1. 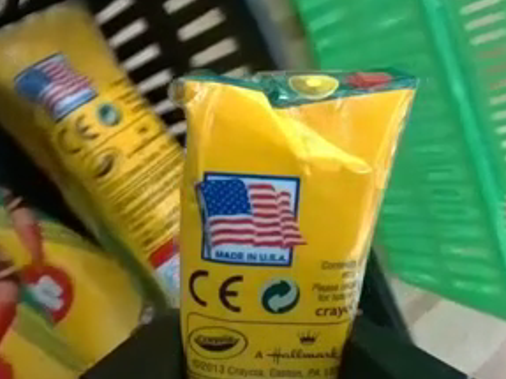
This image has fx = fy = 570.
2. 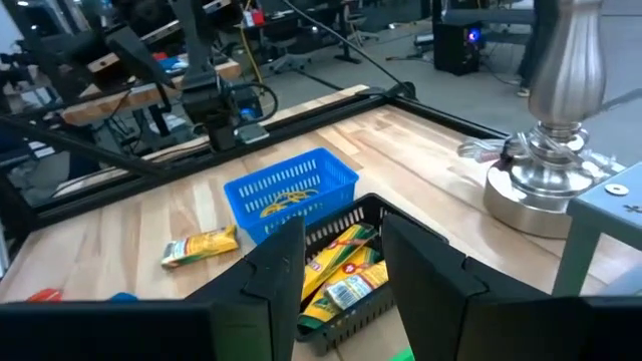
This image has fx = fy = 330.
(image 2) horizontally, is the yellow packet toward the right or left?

left

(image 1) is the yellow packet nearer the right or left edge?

left

